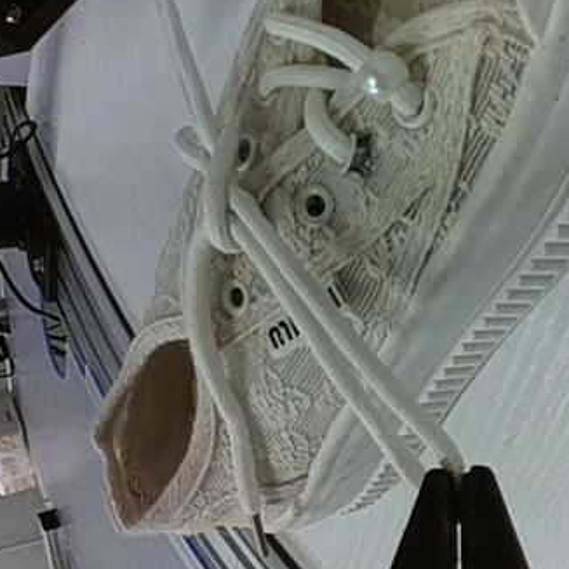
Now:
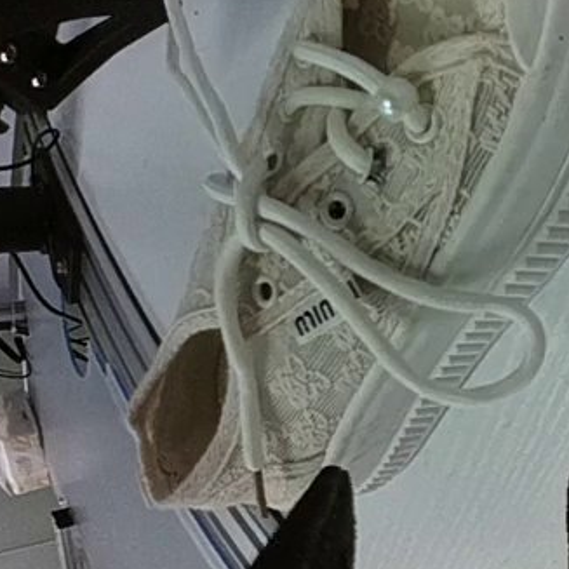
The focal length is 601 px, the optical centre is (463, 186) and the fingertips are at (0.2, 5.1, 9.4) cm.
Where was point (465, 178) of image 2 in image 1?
[463, 169]
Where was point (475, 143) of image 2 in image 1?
[476, 127]
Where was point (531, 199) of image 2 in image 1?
[540, 192]
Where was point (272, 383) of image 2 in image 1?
[246, 400]
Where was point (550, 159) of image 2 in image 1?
[564, 145]
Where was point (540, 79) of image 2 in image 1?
[553, 51]
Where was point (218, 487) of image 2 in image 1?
[192, 511]
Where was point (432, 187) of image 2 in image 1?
[425, 178]
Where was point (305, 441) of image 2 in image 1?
[284, 463]
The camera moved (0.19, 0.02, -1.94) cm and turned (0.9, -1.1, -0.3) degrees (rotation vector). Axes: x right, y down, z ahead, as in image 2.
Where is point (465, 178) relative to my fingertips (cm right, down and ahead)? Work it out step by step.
Match in image 1: (463, 169)
Lens distortion: small
Without the rotation = (463, 169) rotated by (-0.9, 1.1, 0.3) degrees = (475, 178)
Parallax in x = 475 - 465 = 10 px
Pixels from centre = 475 - 463 = 12 px
Depth = (focal length × move right - pixels from centre × move ahead) / parallax = (601 × 0.19 - 12 × (-1.94)) / 10 = (114.19 - (-23.28)) / 10 = 137.47 / 10 = 13.7 cm
Right of the camera = (x - centre x) × depth / focal length = (465 - 463) × 13.7 / 601 = 0.0 cm
Down from the camera = (y - centre y) × depth / focal length = (178 - 186) × 13.7 / 601 = -0.2 cm
Offset = (right, down, depth) - fingertips = (0.0, -0.2, 13.7) - (0.2, 5.1, 9.4) = (-0.2, -5.3, 4.3) cm
Between the fingers? no
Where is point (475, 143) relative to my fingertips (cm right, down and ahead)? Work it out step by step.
Match in image 1: (476, 127)
Lens distortion: small
Without the rotation = (476, 127) rotated by (-0.9, 1.1, 0.3) degrees = (488, 137)
Parallax in x = 488 - 475 = 13 px
Pixels from centre = 488 - 463 = 25 px
Depth = (focal length × move right - pixels from centre × move ahead) / parallax = (601 × 0.19 - 25 × (-1.94)) / 13 = (114.19 - (-48.5)) / 13 = 162.69 / 13 = 12.5 cm
Right of the camera = (x - centre x) × depth / focal length = (475 - 463) × 12.5 / 601 = 0.2 cm
Down from the camera = (y - centre y) × depth / focal length = (143 - 186) × 12.5 / 601 = -0.9 cm
Offset = (right, down, depth) - fingertips = (0.2, -0.9, 12.5) - (0.2, 5.1, 9.4) = (0.0, -6.0, 3.1) cm
Between the fingers? no
